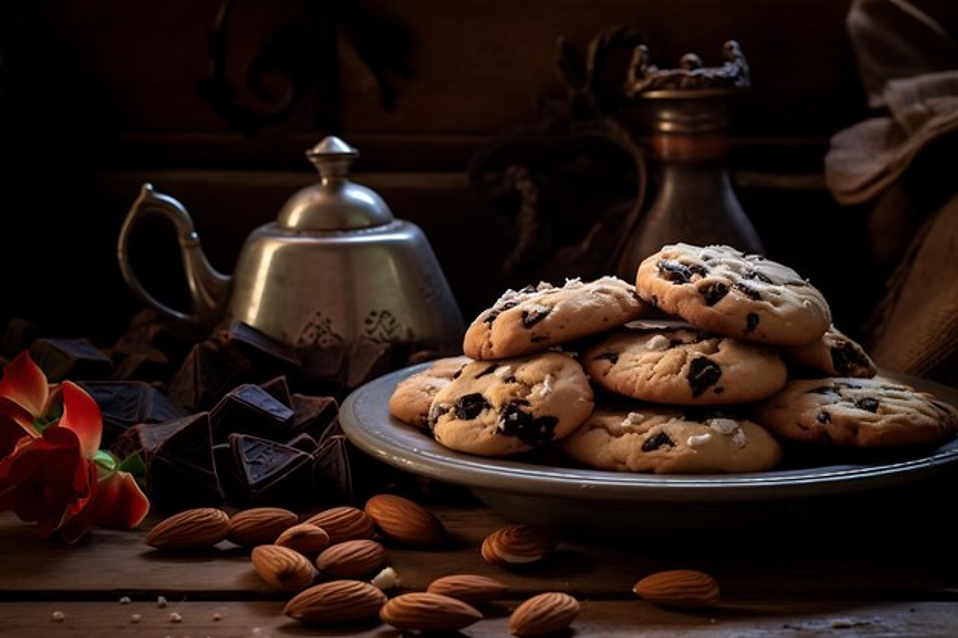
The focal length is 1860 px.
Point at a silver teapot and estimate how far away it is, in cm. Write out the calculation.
Location: (314, 268)
Edges: (118, 244), (449, 286)
Span in the image = sqrt((449 - 118)^2 + (286 - 244)^2) = 334 px
Physical span ≈ 14.2 cm
Distance = focal length * physical span / span in the image = 1860 * 14.2 / 334 = 79.1 cm
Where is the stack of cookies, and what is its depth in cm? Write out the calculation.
Location: (664, 372)
Edges: (403, 381), (954, 409)
Span in the image = sqrt((954 - 403)^2 + (409 - 381)^2) = 552 px
Physical span ≈ 18.4 cm
Distance = focal length * physical span / span in the image = 1860 * 18.4 / 552 = 62.0 cm
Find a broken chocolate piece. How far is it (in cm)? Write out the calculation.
Location: (129, 406)
Edges: (77, 383), (185, 412)
Span in the image = sqrt((185 - 77)^2 + (412 - 383)^2) = 112 px
Physical span ≈ 4.4 cm
Distance = focal length * physical span / span in the image = 1860 * 4.4 / 112 = 73.1 cm
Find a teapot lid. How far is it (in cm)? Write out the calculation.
Location: (334, 195)
Edges: (277, 222), (360, 184)
Span in the image = sqrt((360 - 277)^2 + (222 - 184)^2) = 91 px
Physical span ≈ 3.9 cm
Distance = focal length * physical span / span in the image = 1860 * 3.9 / 91 = 79.7 cm
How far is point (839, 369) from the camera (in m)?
0.639
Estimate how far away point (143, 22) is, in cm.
97.0
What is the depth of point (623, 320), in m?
0.636
